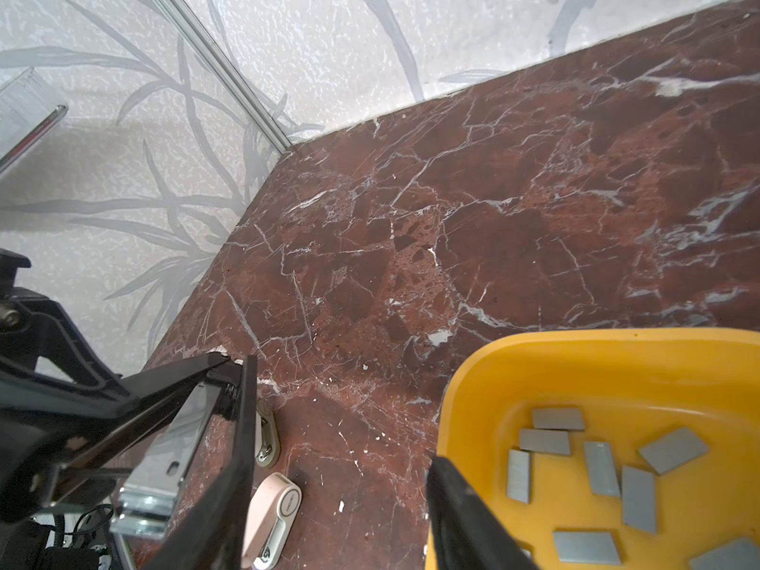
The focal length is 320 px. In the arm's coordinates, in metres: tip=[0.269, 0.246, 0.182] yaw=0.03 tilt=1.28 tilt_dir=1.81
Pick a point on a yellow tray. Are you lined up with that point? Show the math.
Yellow tray: at (648, 381)
Where the gripper would land, going straight down: (493, 538)
Gap right in the image ≈ 0.109 m
Gap up in the image ≈ 0.055 m
Image right, in the arm's axes = (cos(yaw), sin(yaw)) = (cos(0.03), sin(0.03)) = (1.000, 0.030)
Image up, in the arm's axes = (-sin(yaw), cos(yaw)) = (-0.030, 1.000)
Move = gap right · image right + gap up · image up = 0.109 · (1.000, 0.030) + 0.055 · (-0.030, 1.000) = (0.107, 0.058) m
New position = tip + move = (0.269, 0.246) + (0.107, 0.058) = (0.376, 0.304) m
Length of the move = √(0.107² + 0.058²) = 0.122 m
Lined up (within 0.02 m)? 0.122 ≥ 0.02, so no
